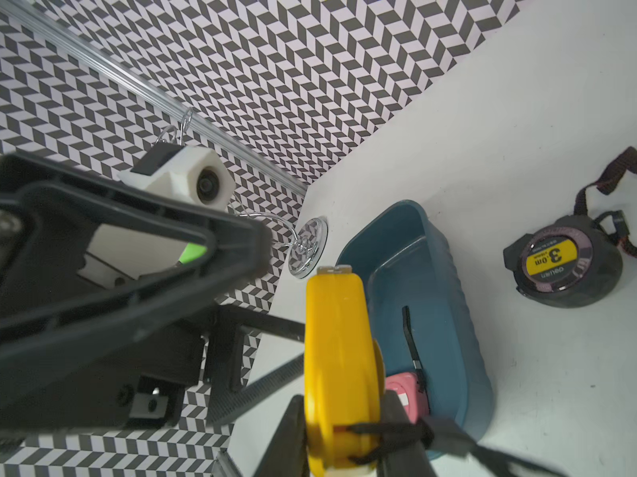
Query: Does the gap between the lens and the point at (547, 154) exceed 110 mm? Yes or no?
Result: Yes.
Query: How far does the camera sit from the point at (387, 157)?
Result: Estimated at 506 mm.
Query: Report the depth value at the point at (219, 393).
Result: It's 77 mm away.
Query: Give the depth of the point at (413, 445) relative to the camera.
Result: Depth: 58 mm.
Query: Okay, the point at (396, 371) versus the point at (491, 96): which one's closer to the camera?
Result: The point at (396, 371) is the nearer one.
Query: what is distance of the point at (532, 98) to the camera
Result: It's 307 mm away.
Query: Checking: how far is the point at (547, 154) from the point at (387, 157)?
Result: Estimated: 267 mm.
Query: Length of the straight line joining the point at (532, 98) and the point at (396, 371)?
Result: Somewhere around 328 mm.
